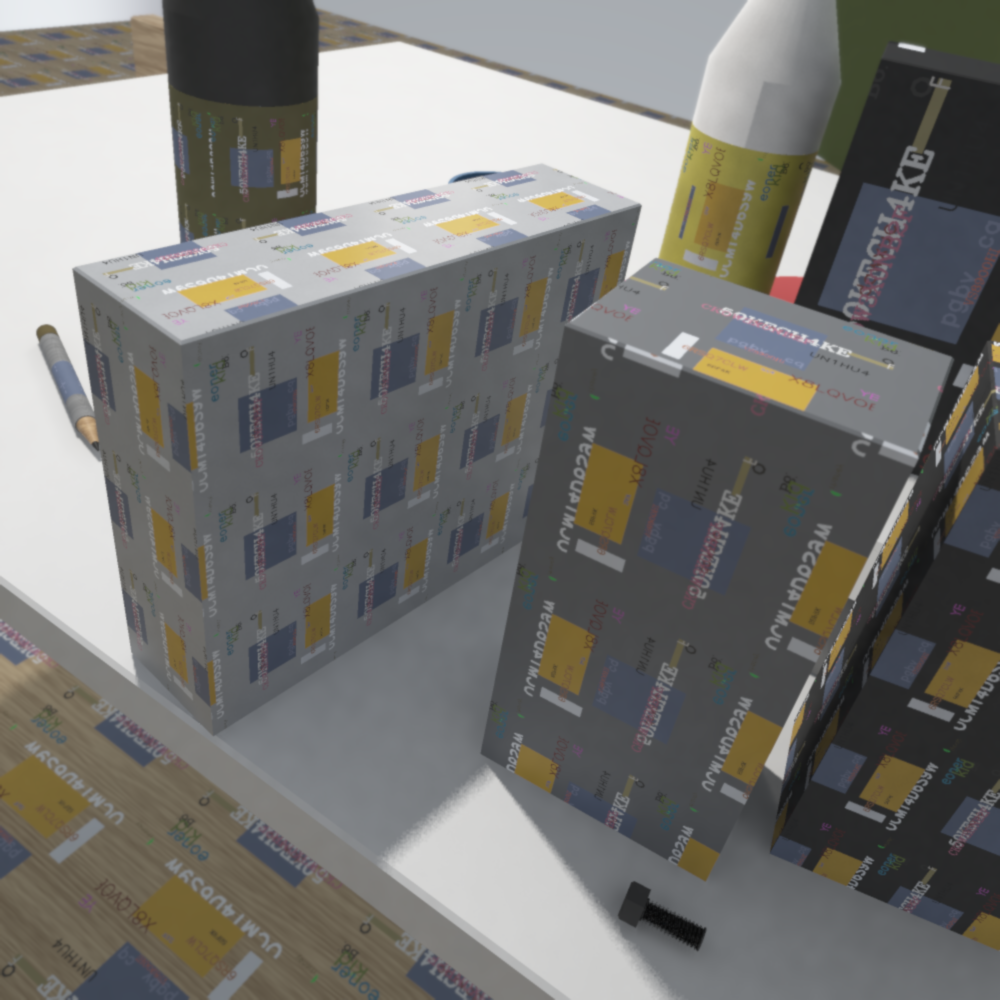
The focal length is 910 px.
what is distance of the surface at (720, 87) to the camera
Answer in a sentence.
The depth of the surface at (720, 87) is 51.2 centimetres.
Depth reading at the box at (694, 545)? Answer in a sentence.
Relative to the camera, the box at (694, 545) sits at a depth of 25.0 centimetres.
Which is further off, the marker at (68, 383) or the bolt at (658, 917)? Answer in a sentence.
Measured from the camera, the farther of the marker at (68, 383) and the bolt at (658, 917) is the marker.
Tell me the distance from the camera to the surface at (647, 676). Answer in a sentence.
The estimated depth of the surface at (647, 676) from the camera is 28.2 centimetres.
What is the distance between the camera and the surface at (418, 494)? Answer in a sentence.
From the lens, the surface at (418, 494) is about 35.8 centimetres away.
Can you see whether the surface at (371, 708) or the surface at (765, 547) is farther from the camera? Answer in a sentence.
Between the surface at (371, 708) and the surface at (765, 547), the one lying at greater depth is the surface at (371, 708).
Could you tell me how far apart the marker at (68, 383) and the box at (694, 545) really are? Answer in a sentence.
The box at (694, 545) lies at a distance from the marker at (68, 383) of about 37.4 centimetres.
